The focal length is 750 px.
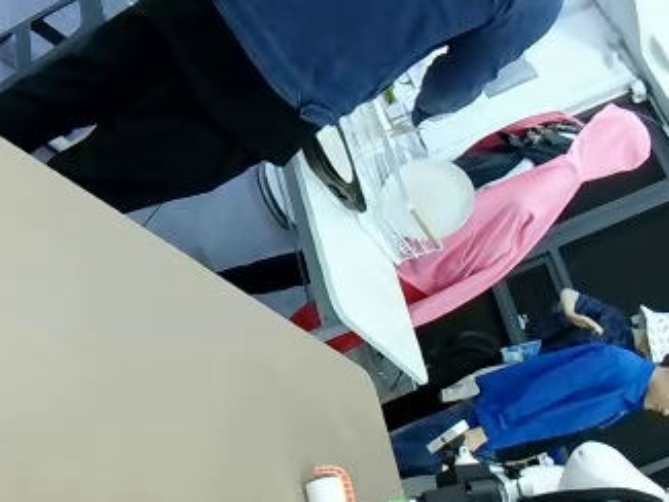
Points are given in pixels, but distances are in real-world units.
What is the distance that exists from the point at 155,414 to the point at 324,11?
687 millimetres

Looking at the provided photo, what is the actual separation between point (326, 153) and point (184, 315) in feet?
2.887

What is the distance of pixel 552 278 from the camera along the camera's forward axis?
470.3 centimetres

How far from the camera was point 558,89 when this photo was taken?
501.7cm

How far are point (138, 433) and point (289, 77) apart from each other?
26.83 inches

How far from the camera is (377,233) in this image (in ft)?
6.118

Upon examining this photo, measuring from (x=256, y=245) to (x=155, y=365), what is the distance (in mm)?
2703

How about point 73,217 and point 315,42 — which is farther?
point 315,42

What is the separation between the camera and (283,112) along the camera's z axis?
1.179 meters

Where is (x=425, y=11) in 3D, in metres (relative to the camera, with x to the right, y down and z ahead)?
(0.141, -0.362, 1.089)

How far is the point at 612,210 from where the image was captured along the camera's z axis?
4643 mm

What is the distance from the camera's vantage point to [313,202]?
1.474 meters

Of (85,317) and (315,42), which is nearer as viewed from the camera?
(85,317)

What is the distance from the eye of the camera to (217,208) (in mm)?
3167

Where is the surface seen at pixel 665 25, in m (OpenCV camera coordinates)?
(2.085, -1.438, 4.248)

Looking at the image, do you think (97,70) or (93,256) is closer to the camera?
(93,256)

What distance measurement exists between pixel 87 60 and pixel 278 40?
1.112 ft

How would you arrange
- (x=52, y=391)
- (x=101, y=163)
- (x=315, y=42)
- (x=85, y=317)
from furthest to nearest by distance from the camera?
1. (x=101, y=163)
2. (x=315, y=42)
3. (x=85, y=317)
4. (x=52, y=391)

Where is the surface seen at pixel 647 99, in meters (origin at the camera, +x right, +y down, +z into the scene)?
(2.133, -1.059, 4.741)

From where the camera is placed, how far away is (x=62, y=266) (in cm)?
61.2

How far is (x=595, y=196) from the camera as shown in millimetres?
4731

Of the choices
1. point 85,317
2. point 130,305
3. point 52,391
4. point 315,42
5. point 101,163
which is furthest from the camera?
point 101,163

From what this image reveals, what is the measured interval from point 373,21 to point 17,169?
653mm
